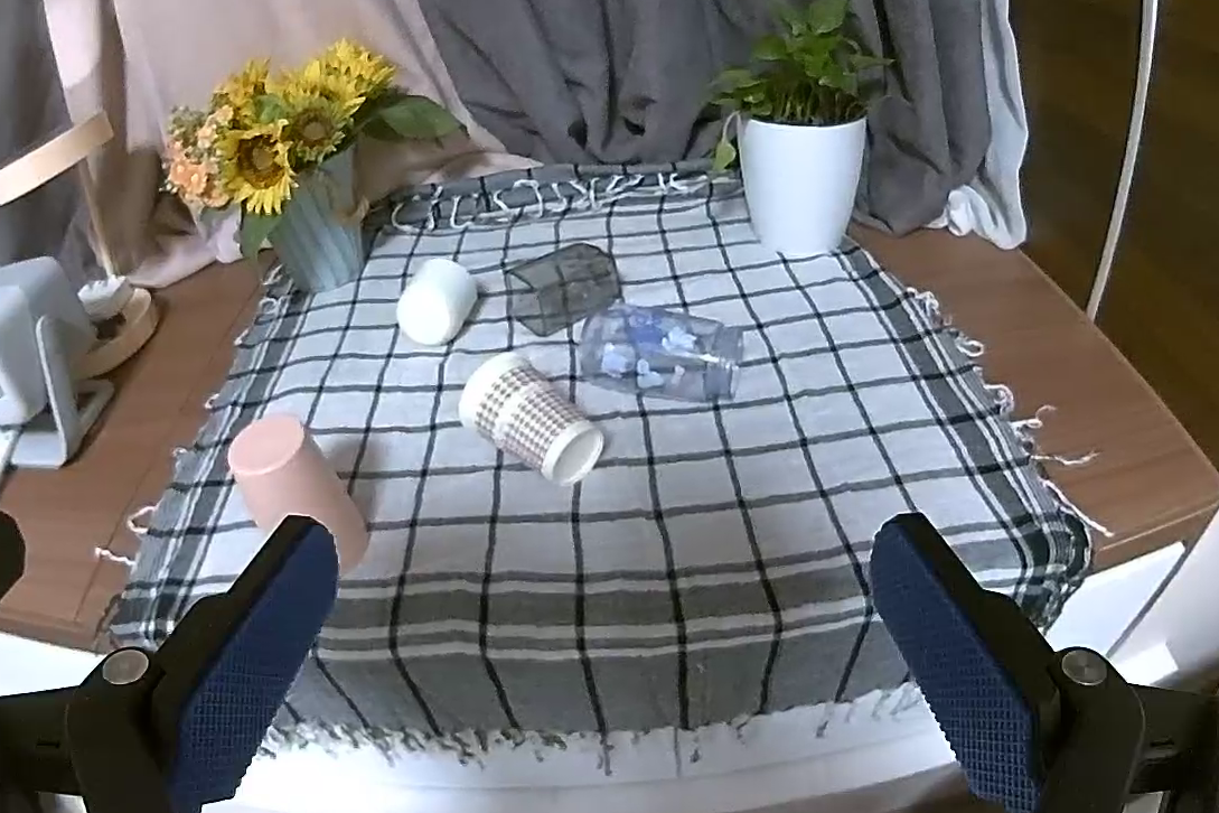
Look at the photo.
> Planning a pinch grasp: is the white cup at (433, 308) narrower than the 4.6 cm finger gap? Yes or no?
no
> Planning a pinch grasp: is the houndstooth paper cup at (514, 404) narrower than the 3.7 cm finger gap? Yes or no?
no
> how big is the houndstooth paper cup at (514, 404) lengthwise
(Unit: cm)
11.0
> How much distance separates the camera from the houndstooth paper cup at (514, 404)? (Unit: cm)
49.0
